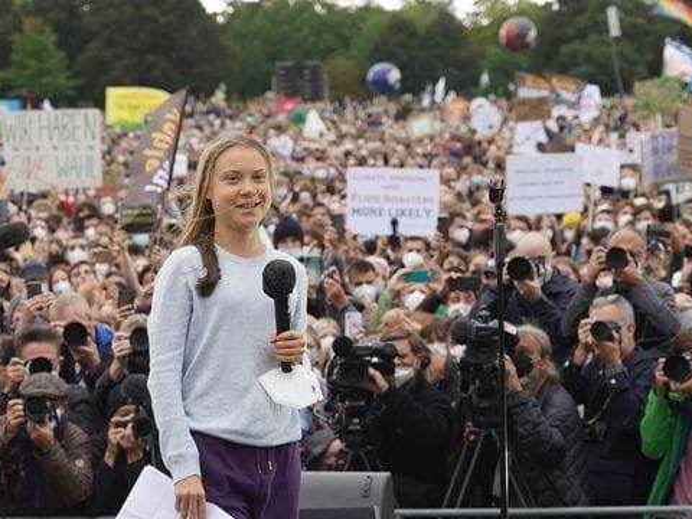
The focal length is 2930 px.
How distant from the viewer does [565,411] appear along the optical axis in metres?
12.7

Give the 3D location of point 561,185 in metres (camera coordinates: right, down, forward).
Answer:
(1.74, -0.60, 23.62)

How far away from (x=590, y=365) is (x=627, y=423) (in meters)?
0.62

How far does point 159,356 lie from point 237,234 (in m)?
0.41

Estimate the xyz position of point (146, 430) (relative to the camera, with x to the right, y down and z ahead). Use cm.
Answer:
(-81, 69, 1185)

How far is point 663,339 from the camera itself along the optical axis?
13.6m

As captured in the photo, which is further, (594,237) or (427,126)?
(427,126)

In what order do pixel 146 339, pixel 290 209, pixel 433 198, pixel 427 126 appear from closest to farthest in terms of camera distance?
pixel 146 339 < pixel 433 198 < pixel 290 209 < pixel 427 126

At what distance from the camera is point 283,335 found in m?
7.67

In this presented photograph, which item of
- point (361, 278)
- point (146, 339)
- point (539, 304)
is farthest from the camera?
point (361, 278)

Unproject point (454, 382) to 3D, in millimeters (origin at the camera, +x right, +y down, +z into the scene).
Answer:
(502, 569, 13546)

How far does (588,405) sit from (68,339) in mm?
2396

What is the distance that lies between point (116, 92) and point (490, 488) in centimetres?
4086

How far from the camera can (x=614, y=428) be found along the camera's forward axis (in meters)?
12.8

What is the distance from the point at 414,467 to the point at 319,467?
0.46m

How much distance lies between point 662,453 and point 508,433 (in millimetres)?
661

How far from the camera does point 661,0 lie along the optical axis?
7901 centimetres

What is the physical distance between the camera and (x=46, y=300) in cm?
1473

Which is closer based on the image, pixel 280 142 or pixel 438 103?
pixel 280 142

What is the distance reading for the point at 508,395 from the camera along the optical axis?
12.3 m

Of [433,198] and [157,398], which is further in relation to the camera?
[433,198]

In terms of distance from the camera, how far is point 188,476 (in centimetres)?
755

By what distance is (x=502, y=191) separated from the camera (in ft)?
33.0
